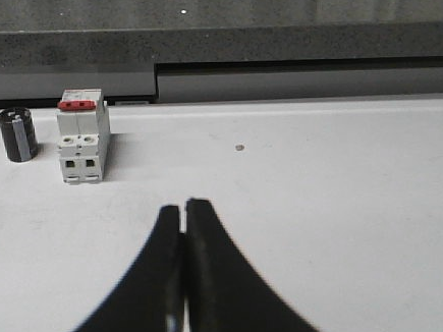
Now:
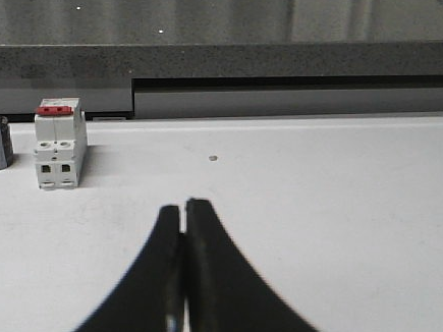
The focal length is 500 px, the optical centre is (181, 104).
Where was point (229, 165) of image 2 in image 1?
[256, 155]
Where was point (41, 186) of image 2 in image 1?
[66, 181]
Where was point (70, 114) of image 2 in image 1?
[93, 108]
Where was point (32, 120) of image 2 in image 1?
[55, 106]
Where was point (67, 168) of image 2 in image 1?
[92, 163]
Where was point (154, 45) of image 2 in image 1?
[176, 29]
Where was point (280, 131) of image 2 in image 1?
[308, 116]
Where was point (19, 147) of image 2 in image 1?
[43, 135]
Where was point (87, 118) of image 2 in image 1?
[110, 104]
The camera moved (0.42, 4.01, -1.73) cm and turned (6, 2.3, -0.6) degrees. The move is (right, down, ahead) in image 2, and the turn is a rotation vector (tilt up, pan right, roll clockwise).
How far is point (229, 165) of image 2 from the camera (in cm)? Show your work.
Same point in image 1: (256, 155)
Lens distortion: small
Corrected for the turn = (256, 155) rotated by (-6, -2.3, 0.6) degrees = (236, 209)
Parallax in y = 209 - 165 = 44 px
Pixels from centre = 209 - 104 = 105 px
Depth = (focal length × move down - pixels from centre × move ahead) / parallax = (500 × 4.01 - 105 × (-1.73)) / 44 = (2005 - (-181.65)) / 44 = 2186.65 / 44 = 49.7 cm
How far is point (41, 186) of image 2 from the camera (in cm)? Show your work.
Same point in image 1: (66, 181)
Lens distortion: small
Corrected for the turn = (66, 181) rotated by (-6, -2.3, 0.6) degrees = (41, 235)
Parallax in y = 235 - 186 = 49 px
Pixels from centre = 235 - 104 = 131 px
Depth = (focal length × move down - pixels from centre × move ahead) / parallax = (500 × 4.01 - 131 × (-1.73)) / 49 = (2005 - (-226.63)) / 49 = 2231.63 / 49 = 45.5 cm
